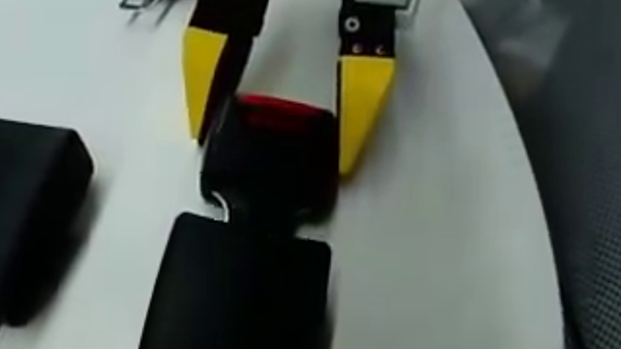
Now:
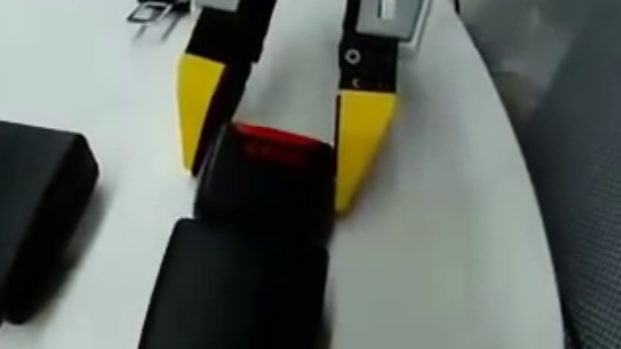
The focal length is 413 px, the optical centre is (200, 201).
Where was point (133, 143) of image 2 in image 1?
[128, 134]
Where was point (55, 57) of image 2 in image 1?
[46, 46]
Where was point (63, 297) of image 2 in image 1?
[61, 296]
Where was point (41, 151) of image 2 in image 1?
[33, 148]
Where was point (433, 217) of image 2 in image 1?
[434, 207]
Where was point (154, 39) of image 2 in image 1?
[148, 25]
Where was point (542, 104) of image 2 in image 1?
[540, 86]
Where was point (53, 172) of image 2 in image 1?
[46, 170]
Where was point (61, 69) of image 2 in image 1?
[53, 58]
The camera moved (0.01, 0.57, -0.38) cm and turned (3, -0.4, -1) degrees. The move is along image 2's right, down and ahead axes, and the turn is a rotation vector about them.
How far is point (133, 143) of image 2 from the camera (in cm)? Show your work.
In image 1: (128, 134)
Lens distortion: small
Corrected for the turn = (128, 134) rotated by (-3, 0.4, 1) degrees = (132, 155)
Shift in y = 155 − 143 = 12 px
Pixels from centre = 155 − 201 = -46 px
Depth = (focal length × move down − pixels from centre × move ahead) ÷ shift = (413 × 0.57 − (-46) × (-0.38)) ÷ 12 = (235.41 − 17.48) ÷ 12 = 217.93 ÷ 12 = 18.2 cm
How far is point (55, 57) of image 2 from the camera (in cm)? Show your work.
In image 1: (46, 46)
Lens distortion: too large to triangulate
Estimated depth ≈ 23.0 cm
